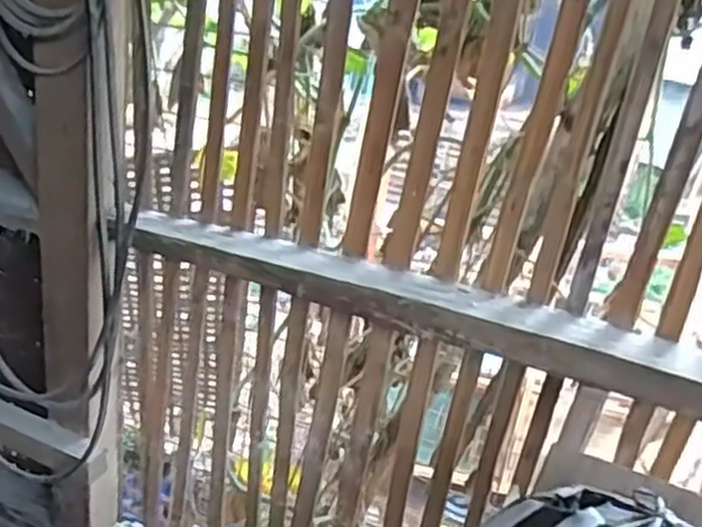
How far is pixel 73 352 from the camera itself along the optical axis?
111.4cm

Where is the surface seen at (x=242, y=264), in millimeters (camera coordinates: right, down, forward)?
(-146, 6, 995)

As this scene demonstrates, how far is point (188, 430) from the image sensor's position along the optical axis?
1.23 meters

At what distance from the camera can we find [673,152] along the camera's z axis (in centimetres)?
86.9

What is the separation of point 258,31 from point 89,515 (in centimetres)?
84.5

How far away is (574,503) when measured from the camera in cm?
73.8

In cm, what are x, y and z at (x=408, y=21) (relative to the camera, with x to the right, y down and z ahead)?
(5.5, -26.0, 91.4)

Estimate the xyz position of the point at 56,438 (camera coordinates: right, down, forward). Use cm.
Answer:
(-48.1, 28.6, 116.7)

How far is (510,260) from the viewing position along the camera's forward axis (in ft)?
3.13

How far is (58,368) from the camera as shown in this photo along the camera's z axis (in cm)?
112.5

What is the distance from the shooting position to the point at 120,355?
1.21m

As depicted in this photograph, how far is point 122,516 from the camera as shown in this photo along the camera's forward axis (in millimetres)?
1297

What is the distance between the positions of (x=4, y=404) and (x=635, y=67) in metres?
0.98

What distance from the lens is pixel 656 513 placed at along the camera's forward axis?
0.71 m
